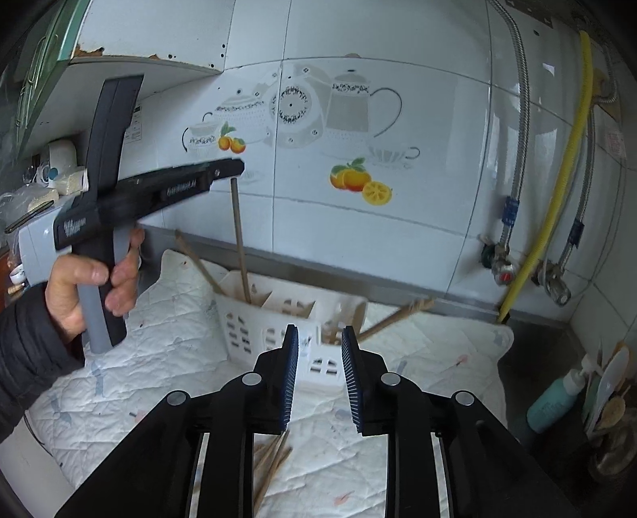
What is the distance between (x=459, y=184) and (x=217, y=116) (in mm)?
437

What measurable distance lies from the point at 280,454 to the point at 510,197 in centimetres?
46.0

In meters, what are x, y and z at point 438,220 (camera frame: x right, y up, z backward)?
(0.186, 0.061, -0.352)

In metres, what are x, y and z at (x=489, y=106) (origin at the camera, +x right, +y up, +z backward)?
(0.251, 0.229, -0.248)

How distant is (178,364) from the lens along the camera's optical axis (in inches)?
13.13

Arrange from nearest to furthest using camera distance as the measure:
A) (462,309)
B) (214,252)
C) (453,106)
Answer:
(453,106), (462,309), (214,252)

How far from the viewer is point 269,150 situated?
15.38 inches

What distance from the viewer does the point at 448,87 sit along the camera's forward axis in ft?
0.855

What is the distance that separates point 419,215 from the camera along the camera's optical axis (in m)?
0.360

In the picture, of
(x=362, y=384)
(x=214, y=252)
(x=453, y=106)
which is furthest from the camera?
(x=214, y=252)

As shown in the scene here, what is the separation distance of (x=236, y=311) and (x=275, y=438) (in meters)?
0.176

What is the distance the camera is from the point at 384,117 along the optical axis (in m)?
0.314

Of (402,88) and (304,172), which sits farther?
(304,172)

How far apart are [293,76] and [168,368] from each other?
0.516 m

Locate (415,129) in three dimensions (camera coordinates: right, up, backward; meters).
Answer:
(0.141, 0.190, -0.307)

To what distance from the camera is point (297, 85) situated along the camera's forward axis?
1.076 ft

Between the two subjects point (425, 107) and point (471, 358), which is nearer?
point (425, 107)

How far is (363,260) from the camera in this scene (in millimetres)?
423

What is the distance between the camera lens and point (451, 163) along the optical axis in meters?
0.310

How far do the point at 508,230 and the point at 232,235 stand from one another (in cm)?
50.0

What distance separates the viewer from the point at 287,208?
16.83 inches

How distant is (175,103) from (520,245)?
0.725m

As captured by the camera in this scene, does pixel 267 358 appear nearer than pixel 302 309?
Yes
